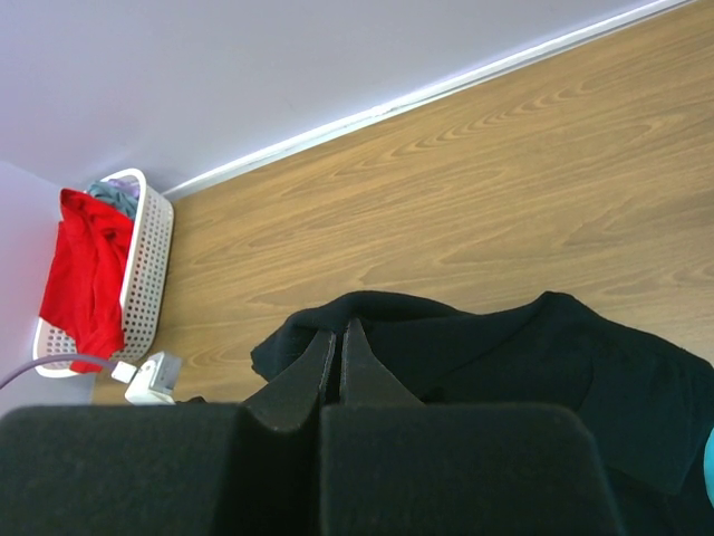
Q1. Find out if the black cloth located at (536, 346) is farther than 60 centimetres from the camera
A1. No

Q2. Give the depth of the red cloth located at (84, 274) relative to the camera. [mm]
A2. 751 millimetres

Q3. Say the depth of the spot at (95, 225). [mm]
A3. 740 millimetres

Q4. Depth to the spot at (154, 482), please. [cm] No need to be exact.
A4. 3 centimetres

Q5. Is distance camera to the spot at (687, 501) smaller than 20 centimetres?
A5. No

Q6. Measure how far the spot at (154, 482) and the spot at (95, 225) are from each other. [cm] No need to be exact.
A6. 84 centimetres

